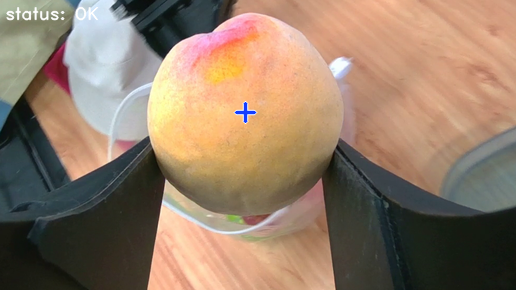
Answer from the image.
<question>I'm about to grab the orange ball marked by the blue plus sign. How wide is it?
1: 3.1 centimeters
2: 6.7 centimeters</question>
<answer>2: 6.7 centimeters</answer>
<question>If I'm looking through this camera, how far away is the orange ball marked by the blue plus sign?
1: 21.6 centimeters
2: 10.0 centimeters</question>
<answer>2: 10.0 centimeters</answer>
